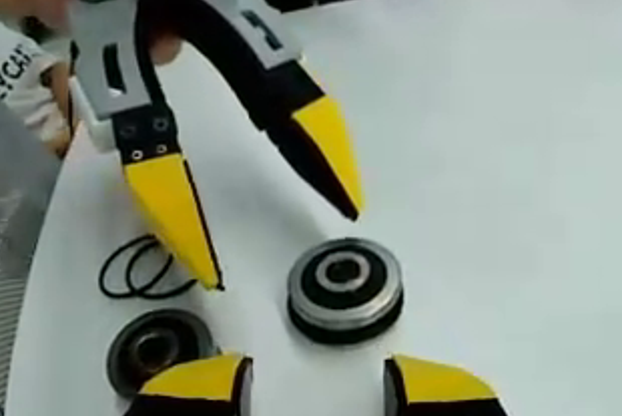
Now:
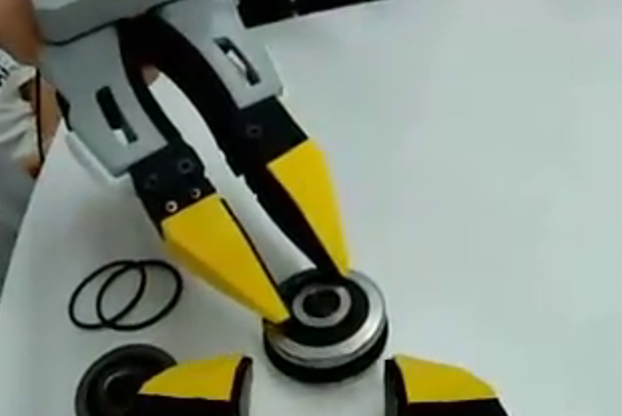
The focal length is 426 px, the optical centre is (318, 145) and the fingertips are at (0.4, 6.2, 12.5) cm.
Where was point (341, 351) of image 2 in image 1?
[359, 314]
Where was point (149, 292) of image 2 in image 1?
[177, 264]
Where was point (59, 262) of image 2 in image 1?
[90, 232]
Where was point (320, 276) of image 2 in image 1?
[342, 246]
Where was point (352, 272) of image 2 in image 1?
[371, 243]
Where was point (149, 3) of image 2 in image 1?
out of view
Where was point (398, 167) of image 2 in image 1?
[417, 150]
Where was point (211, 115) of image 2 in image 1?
[237, 79]
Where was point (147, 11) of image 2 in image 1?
out of view
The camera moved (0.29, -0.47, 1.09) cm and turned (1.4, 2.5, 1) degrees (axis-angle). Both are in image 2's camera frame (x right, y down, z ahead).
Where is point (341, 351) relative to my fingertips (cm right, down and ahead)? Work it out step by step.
Match in image 1: (359, 314)
Lens distortion: too large to triangulate
Estimated depth ≈ 12.0 cm
Right of the camera ≈ 0.7 cm
Down from the camera ≈ 6.3 cm
Offset = (right, down, depth) - fingertips = (0.7, 6.3, 12.0) - (0.4, 6.2, 12.5) = (0.3, 0.1, -0.5) cm
Is that point where the fingertips would close? yes
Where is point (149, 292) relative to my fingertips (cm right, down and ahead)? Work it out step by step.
Match in image 1: (177, 264)
Lens distortion: too large to triangulate
Estimated depth ≈ 17.4 cm
Right of the camera ≈ -7.6 cm
Down from the camera ≈ 6.6 cm
Offset = (right, down, depth) - fingertips = (-7.6, 6.6, 17.4) - (0.4, 6.2, 12.5) = (-8.0, 0.4, 4.9) cm
Is that point where the fingertips would close? no
